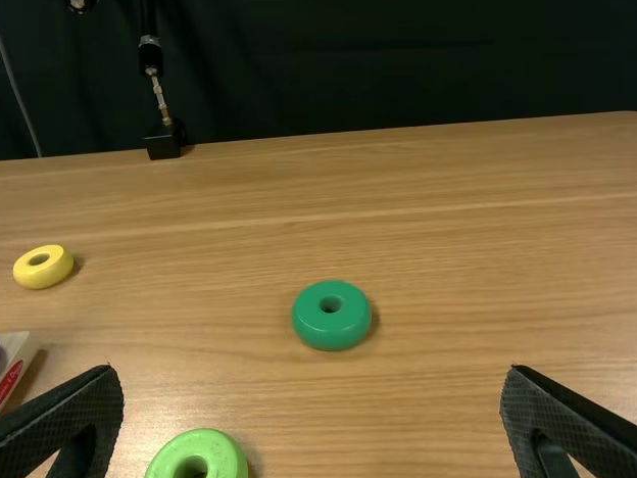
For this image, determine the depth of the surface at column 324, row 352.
276 millimetres
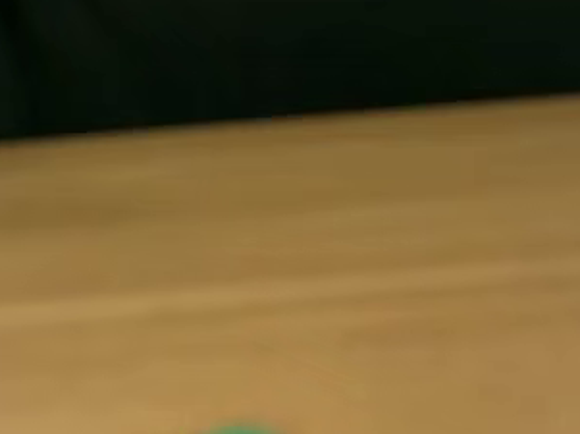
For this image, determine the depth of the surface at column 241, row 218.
533 millimetres
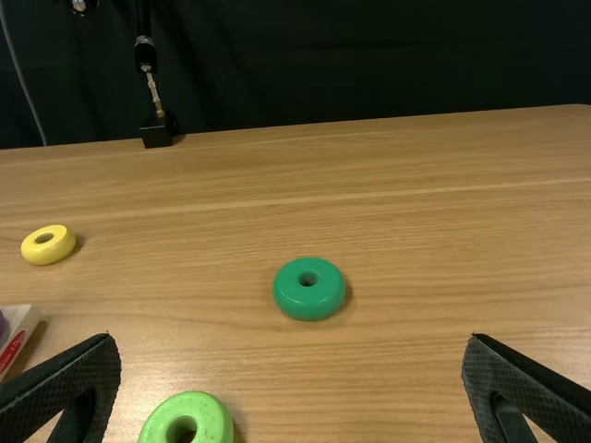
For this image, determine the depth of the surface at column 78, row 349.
81 millimetres
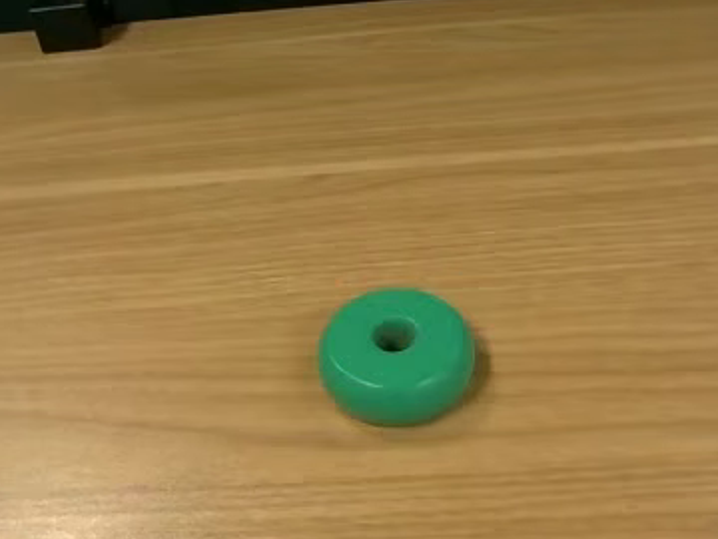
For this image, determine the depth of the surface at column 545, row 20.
535 millimetres
